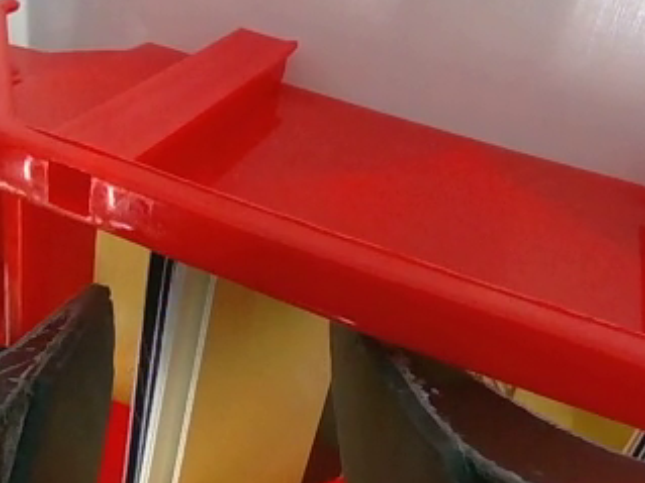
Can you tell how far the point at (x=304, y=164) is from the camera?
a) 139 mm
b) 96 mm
a)
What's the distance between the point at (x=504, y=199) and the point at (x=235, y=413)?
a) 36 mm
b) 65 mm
b)
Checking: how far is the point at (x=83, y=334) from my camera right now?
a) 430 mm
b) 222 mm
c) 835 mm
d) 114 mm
d)
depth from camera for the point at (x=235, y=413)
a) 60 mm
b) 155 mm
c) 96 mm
b)
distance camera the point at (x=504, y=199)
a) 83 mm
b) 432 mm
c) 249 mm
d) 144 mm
d)
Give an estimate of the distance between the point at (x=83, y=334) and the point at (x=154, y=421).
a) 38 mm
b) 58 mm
a)
